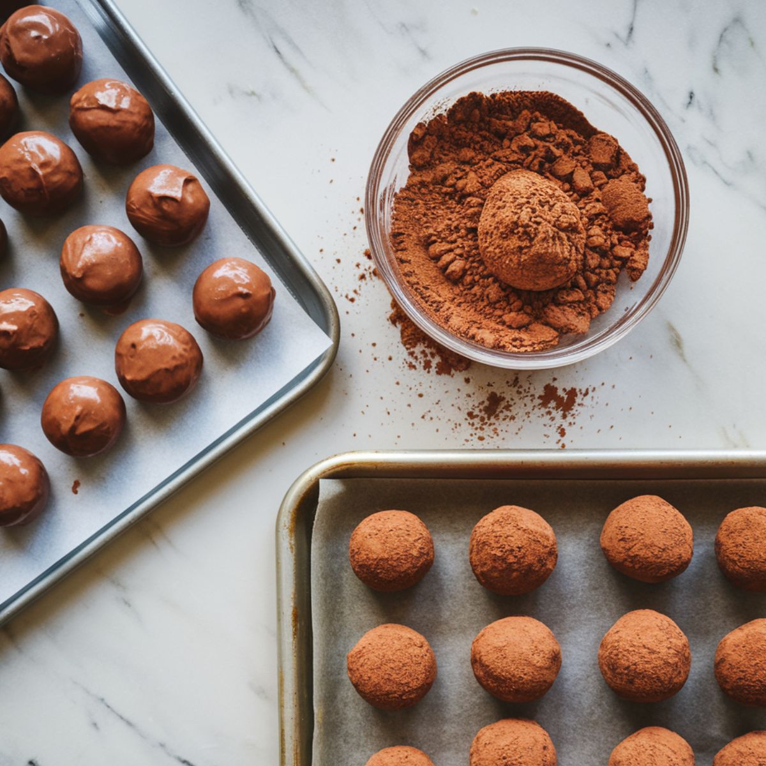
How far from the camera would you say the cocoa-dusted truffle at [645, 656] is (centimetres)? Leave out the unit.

38.6

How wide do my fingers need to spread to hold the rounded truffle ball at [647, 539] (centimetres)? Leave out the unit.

3.3

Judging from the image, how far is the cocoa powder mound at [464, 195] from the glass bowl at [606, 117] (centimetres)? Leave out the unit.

6.3

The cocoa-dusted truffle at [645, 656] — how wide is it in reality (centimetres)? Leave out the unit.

3.2

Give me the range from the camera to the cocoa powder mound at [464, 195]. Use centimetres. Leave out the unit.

40.9

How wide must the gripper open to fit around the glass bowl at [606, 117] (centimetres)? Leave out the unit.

11.8

